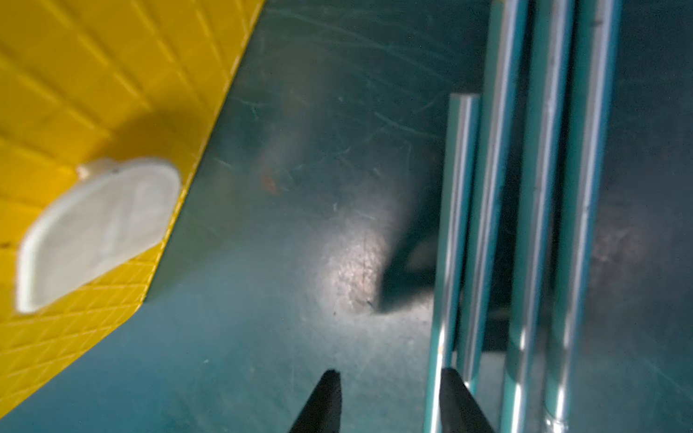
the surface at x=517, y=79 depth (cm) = 6.9
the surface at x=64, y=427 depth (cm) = 24.5
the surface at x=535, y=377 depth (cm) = 9.2
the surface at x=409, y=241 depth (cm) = 9.3
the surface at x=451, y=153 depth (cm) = 7.9
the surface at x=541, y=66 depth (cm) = 6.5
